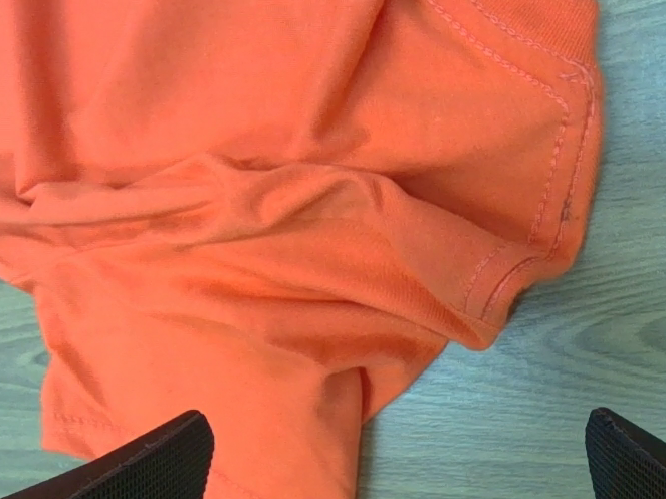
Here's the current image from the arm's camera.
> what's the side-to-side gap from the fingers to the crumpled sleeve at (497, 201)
Maybe 1.2 inches right.
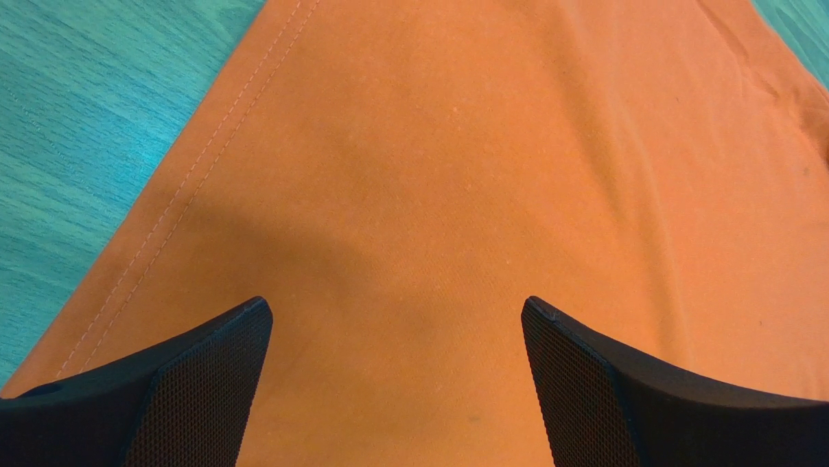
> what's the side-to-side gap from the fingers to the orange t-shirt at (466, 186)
Maybe 1.3 inches right.
